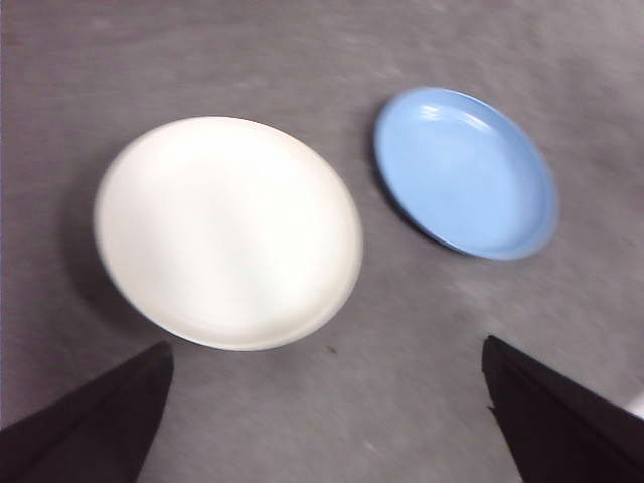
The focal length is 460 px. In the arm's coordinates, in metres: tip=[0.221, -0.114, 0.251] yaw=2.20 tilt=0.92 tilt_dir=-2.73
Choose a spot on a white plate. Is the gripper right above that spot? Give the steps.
White plate: pixel (228, 231)
Spot straight below the gripper: (242, 452)
Offset right in the image ≈ -0.028 m
Offset up in the image ≈ 0.166 m
Image right, in the arm's axes = (cos(yaw), sin(yaw)) = (cos(2.20), sin(2.20)) = (-0.589, 0.808)
Image up, in the arm's axes = (-sin(yaw), cos(yaw)) = (-0.808, -0.589)
Move = offset right × image right + offset up × image up = -0.028 × (-0.589, 0.808) + 0.166 × (-0.808, -0.589) = (-0.118, -0.120) m
New position = tip + move = (0.221, -0.114) + (-0.118, -0.120) = (0.103, -0.234) m
Distance to move = √((-0.118)² + (-0.120)²) = 0.168 m
Lined up (within 0.02 m)? 0.168 ≥ 0.02, so no
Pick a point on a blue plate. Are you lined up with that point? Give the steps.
Blue plate: pixel (461, 168)
Spot straight below the gripper: (242, 452)
Offset right in the image ≈ 0.208 m
Offset up in the image ≈ 0.284 m
Image right, in the arm's axes = (cos(yaw), sin(yaw)) = (cos(2.20), sin(2.20)) = (-0.589, 0.808)
Image up, in the arm's axes = (-sin(yaw), cos(yaw)) = (-0.808, -0.589)
Move = offset right × image right + offset up × image up = 0.208 × (-0.589, 0.808) + 0.284 × (-0.808, -0.589) = (-0.352, 0.001) m
New position = tip + move = (0.221, -0.114) + (-0.352, 0.001) = (-0.131, -0.113) m
Distance to move = √((-0.352)² + 0.001²) = 0.352 m
Lined up (within 0.02 m)? 0.352 ≥ 0.02, so no
